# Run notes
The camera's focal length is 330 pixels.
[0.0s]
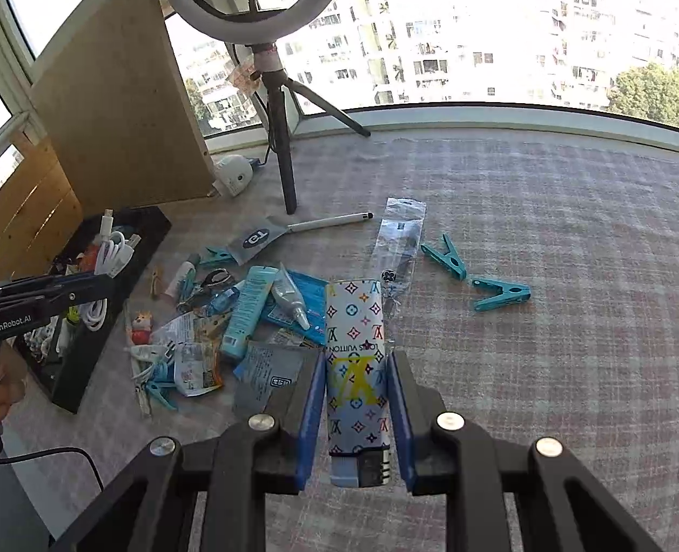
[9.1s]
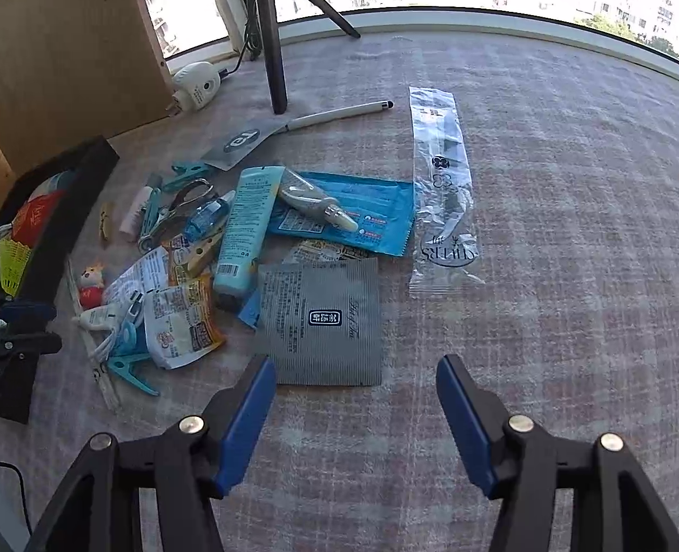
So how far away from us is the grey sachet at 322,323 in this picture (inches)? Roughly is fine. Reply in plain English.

Its depth is about 7 inches.

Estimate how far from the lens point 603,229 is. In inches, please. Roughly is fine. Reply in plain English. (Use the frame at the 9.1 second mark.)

About 7 inches.

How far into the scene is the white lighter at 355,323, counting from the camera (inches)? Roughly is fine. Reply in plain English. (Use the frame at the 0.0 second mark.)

5 inches from the camera.

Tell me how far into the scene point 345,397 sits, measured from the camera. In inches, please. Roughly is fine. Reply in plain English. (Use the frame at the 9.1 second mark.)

Somewhere near 7 inches.

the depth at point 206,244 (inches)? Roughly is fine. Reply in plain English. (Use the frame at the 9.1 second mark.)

Roughly 9 inches.

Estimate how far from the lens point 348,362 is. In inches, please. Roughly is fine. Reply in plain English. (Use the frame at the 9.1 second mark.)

7 inches, roughly.

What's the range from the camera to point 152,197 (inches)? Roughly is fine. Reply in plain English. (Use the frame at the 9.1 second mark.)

About 10 inches from the camera.

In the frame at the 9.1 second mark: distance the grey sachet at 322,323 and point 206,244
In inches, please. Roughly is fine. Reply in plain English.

Close to 4 inches.

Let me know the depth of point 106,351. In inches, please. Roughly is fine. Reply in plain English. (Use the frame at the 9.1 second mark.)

About 8 inches from the camera.

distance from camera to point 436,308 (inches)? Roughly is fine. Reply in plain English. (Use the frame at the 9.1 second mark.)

That's 7 inches.

